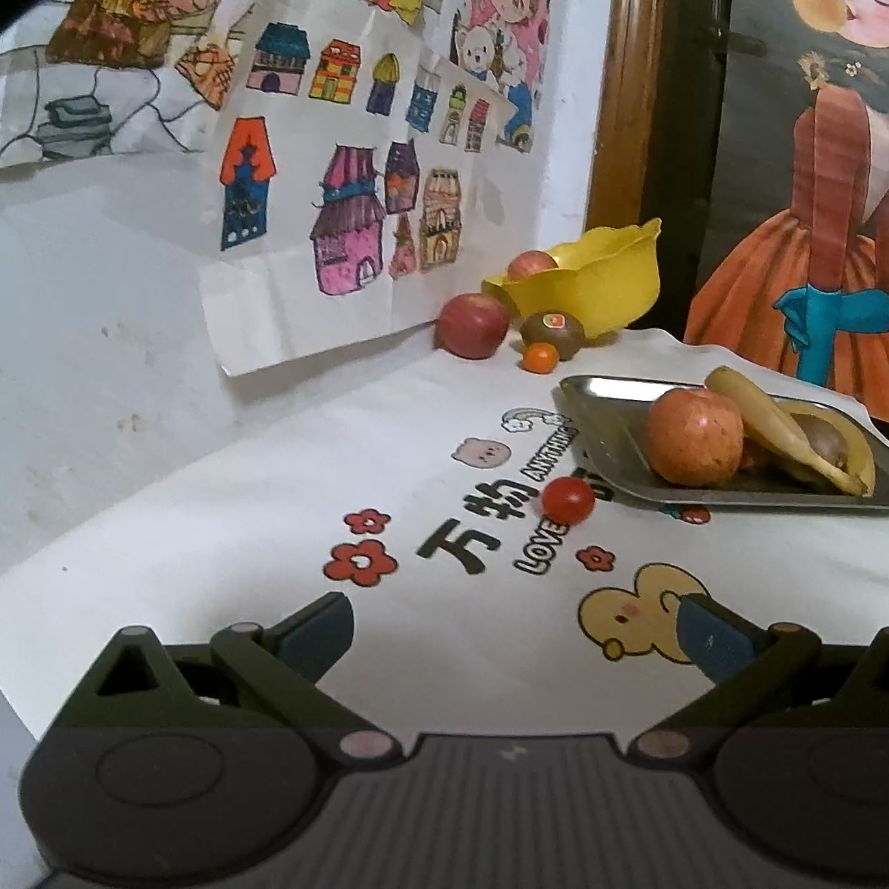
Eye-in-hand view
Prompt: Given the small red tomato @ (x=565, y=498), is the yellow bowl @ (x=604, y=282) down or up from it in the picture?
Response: Up.

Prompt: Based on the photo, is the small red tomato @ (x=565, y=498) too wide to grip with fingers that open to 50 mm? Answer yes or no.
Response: No.

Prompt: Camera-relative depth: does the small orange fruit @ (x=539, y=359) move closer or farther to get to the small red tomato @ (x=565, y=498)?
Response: Closer.

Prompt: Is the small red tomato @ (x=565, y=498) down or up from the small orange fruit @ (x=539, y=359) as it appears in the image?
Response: Down.

